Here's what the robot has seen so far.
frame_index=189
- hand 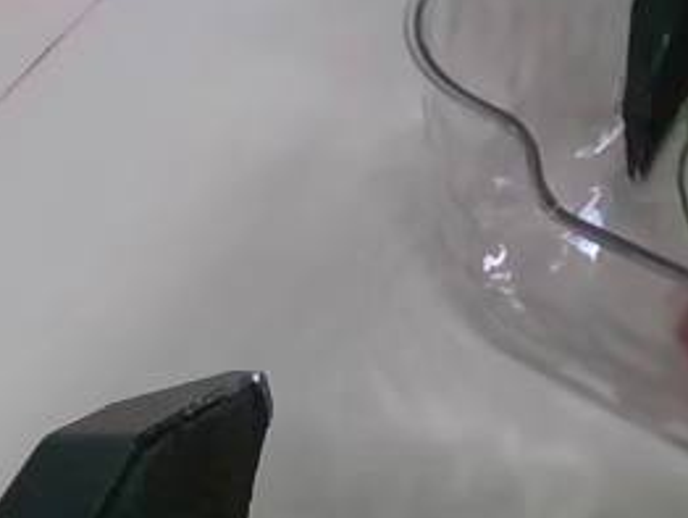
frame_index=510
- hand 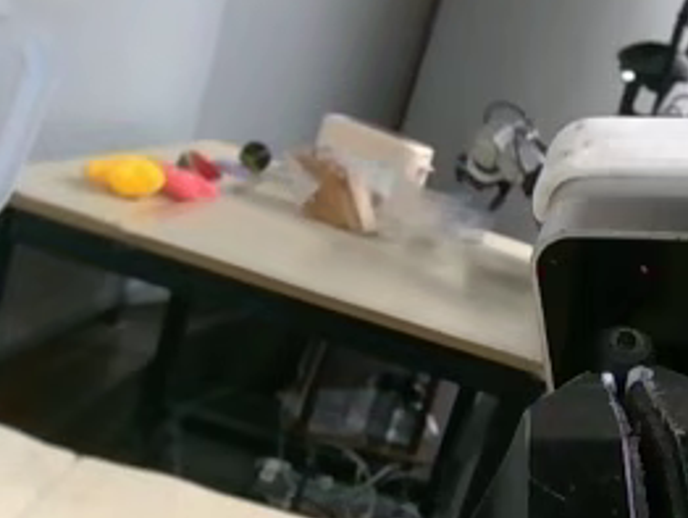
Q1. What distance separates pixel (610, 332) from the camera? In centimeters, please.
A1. 14.8 cm

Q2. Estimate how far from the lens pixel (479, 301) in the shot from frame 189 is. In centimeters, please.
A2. 25.9 cm

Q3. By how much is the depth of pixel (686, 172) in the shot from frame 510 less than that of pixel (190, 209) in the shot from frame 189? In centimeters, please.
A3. 15.8 cm

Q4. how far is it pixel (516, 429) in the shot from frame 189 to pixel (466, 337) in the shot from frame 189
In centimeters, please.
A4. 3.0 cm

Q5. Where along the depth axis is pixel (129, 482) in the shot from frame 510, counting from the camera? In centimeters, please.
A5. 67.7 cm

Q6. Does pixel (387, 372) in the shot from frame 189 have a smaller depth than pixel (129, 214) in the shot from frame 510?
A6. yes

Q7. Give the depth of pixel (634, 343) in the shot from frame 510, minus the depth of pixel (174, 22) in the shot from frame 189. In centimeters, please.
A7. -22.8 cm

